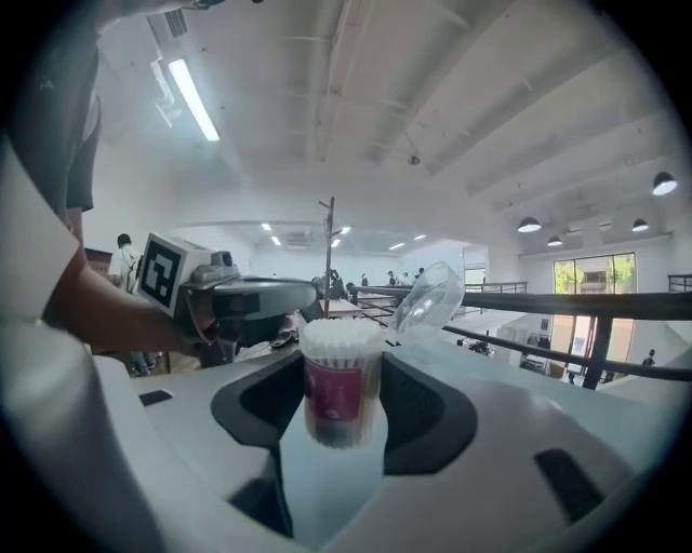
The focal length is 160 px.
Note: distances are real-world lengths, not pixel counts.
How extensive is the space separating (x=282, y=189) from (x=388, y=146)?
2.039 m

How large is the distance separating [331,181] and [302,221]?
1037 millimetres

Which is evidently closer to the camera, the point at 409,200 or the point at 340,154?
the point at 340,154

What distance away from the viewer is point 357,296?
2.838m

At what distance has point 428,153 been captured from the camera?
279.5 centimetres

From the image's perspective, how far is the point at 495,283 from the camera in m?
4.282

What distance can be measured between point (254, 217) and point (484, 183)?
545.0cm

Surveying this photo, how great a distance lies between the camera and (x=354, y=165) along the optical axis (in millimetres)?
3088

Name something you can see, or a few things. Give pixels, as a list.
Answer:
- white swabs (343, 341)
- clear lid (429, 296)
- cotton swab tub (343, 389)

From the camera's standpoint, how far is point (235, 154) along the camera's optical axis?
2395 mm

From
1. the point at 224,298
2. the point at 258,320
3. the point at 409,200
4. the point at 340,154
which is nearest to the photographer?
the point at 224,298

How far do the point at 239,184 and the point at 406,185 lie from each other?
3.550 meters

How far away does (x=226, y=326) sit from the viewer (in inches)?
5.72

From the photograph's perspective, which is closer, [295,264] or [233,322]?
[233,322]

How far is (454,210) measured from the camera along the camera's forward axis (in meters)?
3.697

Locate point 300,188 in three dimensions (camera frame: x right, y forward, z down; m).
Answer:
(-0.911, 2.892, -1.659)

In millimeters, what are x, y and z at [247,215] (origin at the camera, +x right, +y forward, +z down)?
(-1856, 2661, -1085)

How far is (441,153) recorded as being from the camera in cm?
271.4
